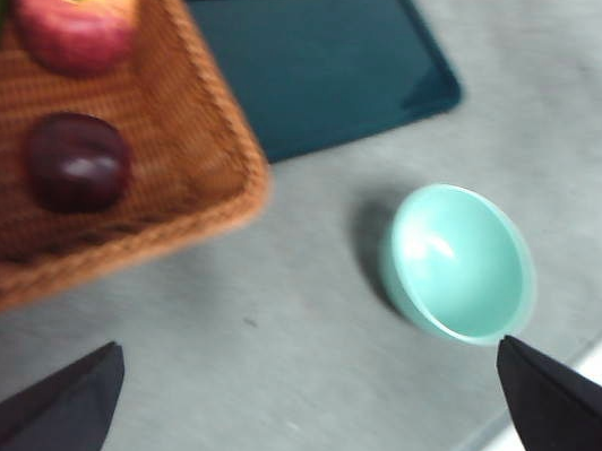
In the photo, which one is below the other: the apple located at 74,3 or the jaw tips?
the jaw tips
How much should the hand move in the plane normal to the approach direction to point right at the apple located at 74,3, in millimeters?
141 millimeters to the left, then 89 millimeters up
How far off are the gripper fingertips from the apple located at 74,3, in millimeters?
280 millimeters
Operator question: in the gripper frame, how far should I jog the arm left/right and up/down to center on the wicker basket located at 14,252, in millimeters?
176 millimeters to the left, then 47 millimeters down
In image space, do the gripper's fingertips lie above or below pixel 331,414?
above
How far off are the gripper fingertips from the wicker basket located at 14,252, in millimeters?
252 millimeters
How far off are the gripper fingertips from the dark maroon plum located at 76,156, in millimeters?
214 millimeters
